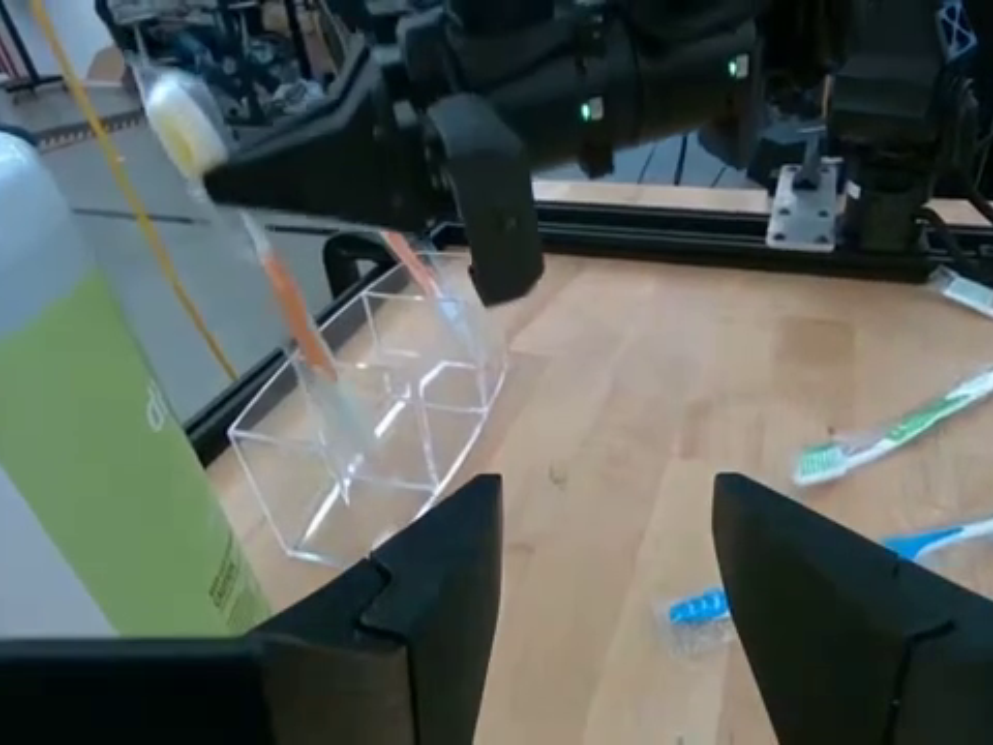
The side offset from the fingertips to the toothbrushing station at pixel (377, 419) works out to 11.3cm to the left.
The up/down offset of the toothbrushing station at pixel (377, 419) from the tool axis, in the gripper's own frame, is 10.8cm down.
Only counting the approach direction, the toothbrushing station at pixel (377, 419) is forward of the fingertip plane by 28.1cm.
